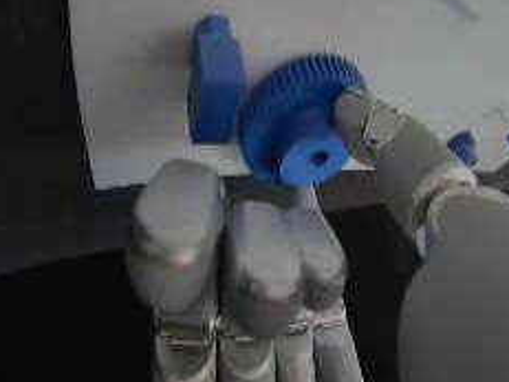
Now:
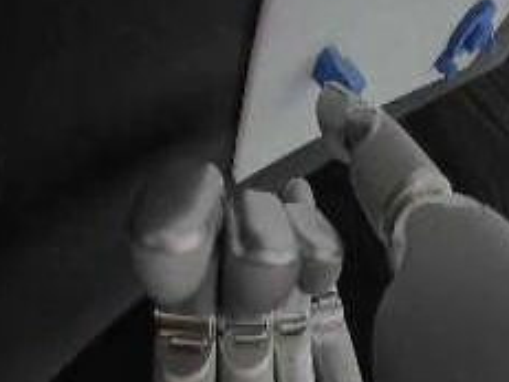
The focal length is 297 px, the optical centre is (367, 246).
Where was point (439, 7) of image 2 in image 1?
[457, 47]
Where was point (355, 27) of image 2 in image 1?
out of view
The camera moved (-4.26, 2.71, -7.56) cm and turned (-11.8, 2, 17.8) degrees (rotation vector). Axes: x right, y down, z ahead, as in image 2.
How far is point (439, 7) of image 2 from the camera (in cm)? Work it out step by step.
Match in image 1: (457, 47)
Lens distortion: too large to triangulate
Estimated depth ≈ 18.7 cm
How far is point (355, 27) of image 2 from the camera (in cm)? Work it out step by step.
Match in image 1: out of view, so can't triangulate
Estimated depth ≈ 13.8 cm
